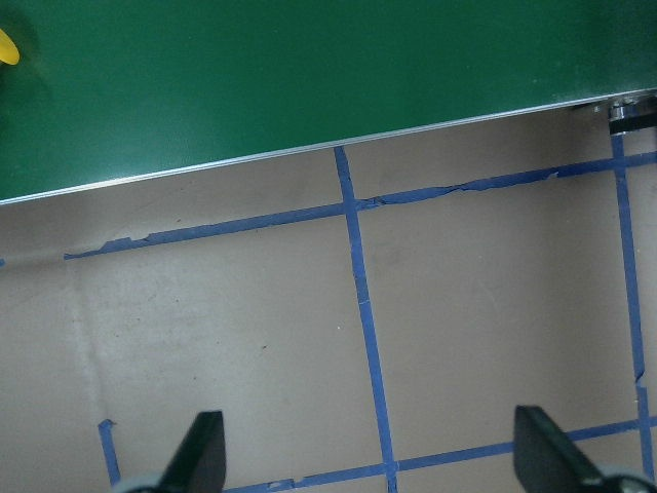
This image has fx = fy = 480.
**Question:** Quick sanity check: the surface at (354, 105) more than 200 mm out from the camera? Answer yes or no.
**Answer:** Yes.

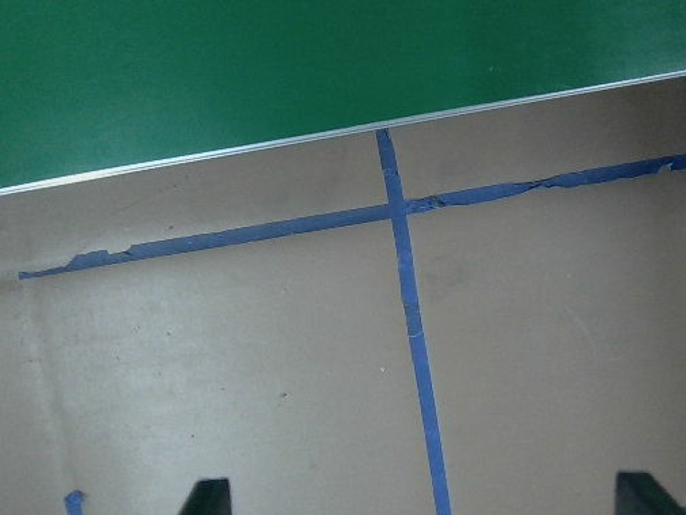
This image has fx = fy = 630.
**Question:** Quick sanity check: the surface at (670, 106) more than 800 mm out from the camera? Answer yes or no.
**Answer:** No.

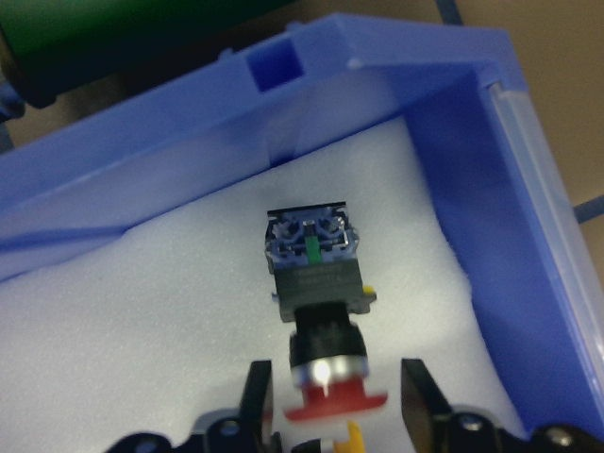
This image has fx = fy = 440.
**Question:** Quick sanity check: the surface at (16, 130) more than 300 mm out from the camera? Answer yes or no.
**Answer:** No.

